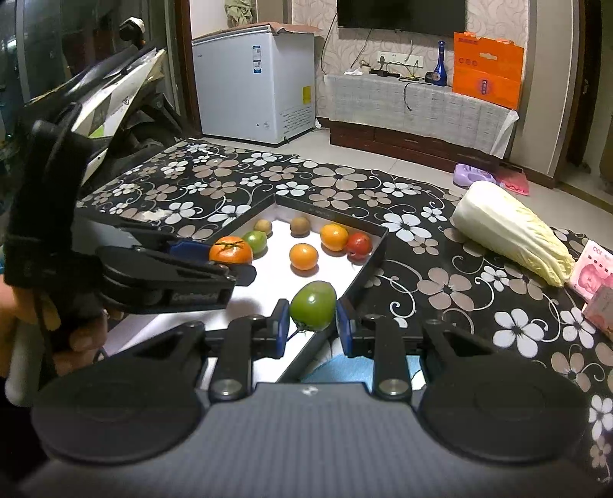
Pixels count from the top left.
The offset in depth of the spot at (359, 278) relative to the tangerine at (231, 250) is 3.9 centimetres.
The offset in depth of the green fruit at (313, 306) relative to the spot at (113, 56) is -68.1 centimetres.
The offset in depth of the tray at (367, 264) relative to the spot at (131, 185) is -26.7 centimetres.
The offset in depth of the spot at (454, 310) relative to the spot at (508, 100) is -88.7 centimetres.
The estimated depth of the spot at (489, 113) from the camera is 126.3 centimetres.
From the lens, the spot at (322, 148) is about 191.9 centimetres away.
